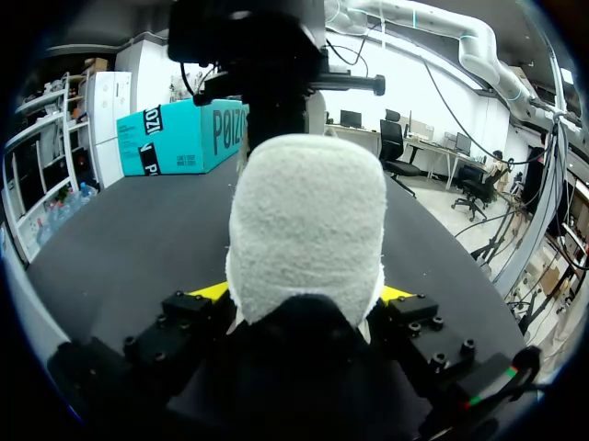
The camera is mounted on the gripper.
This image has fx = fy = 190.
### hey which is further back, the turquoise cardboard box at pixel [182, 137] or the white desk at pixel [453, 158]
The white desk.

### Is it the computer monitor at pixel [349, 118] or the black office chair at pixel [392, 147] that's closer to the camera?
The black office chair.

